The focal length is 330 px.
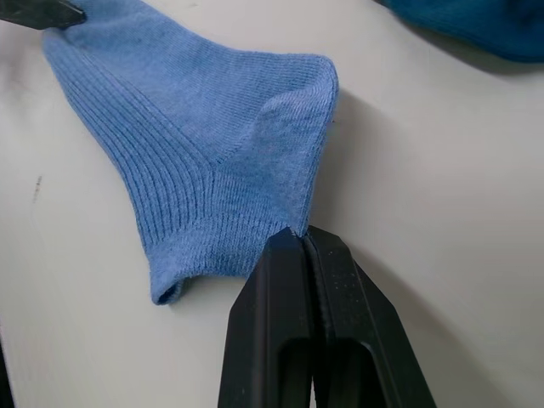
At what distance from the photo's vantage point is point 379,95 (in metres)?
0.11

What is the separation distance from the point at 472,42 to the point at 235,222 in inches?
3.73

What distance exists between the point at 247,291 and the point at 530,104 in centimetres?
9.8

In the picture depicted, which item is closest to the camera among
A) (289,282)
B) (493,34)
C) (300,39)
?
(289,282)

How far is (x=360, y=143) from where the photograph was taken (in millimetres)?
106

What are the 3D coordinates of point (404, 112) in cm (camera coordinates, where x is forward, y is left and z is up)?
(10.7, -4.4, 3.1)

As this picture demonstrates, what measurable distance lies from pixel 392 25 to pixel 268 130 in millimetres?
64

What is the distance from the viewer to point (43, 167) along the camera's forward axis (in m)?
0.17

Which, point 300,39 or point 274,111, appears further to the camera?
point 300,39

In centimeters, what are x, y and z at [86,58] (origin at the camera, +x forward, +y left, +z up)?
(18.2, 10.2, 8.3)

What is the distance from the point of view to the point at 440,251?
0.302ft

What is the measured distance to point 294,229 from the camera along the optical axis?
94mm

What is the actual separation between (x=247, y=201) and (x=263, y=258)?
3.7cm

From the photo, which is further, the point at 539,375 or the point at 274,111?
the point at 274,111

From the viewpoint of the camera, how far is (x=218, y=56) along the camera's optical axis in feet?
0.46

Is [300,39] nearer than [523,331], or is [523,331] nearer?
[523,331]

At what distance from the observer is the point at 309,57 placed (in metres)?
0.12

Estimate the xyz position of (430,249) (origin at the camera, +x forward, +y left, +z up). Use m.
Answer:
(0.093, -0.045, -0.012)

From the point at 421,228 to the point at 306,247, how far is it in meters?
0.04

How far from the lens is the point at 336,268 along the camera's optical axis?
73 mm

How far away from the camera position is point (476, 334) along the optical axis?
3.29 inches

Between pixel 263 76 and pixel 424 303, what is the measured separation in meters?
0.09

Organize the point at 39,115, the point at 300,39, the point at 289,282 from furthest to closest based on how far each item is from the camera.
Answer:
the point at 39,115 → the point at 300,39 → the point at 289,282
